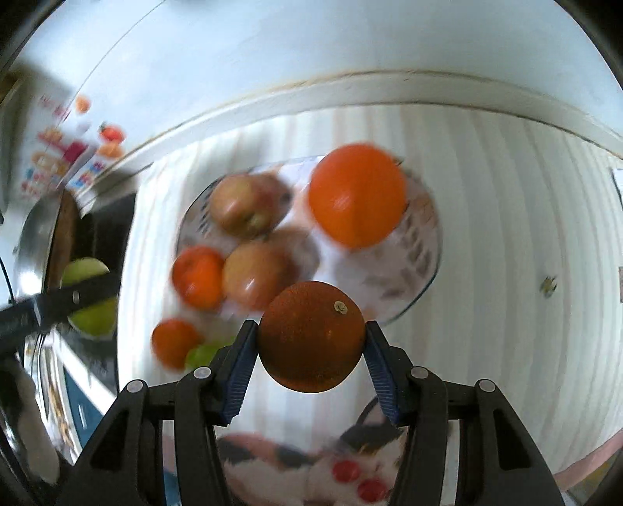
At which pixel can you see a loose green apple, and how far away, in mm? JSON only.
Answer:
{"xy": [203, 352], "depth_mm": 203}

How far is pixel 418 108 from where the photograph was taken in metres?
0.226

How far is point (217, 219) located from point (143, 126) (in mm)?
286

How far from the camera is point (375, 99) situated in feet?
0.772

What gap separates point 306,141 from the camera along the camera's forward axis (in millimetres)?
262

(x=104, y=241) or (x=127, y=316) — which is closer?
(x=127, y=316)

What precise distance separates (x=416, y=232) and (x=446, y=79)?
19.6cm

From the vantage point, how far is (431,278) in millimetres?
170

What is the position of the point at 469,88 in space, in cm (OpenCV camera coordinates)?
(19.0, -21.0, 17.8)

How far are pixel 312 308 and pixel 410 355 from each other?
0.445 ft

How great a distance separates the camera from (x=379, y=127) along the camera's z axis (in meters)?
0.237

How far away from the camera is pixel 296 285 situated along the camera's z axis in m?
0.116

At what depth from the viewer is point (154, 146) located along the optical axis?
32.7 cm

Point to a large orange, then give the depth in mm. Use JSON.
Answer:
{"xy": [356, 199], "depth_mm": 148}

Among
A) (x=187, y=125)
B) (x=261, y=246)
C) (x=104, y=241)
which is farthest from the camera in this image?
(x=104, y=241)

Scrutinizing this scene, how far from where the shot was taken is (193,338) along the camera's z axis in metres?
0.233

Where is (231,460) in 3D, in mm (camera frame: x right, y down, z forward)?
(-98, 244, 213)

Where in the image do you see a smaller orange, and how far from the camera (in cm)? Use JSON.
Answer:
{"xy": [199, 276], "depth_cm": 20.1}

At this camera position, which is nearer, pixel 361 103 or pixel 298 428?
pixel 298 428

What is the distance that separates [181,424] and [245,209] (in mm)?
175
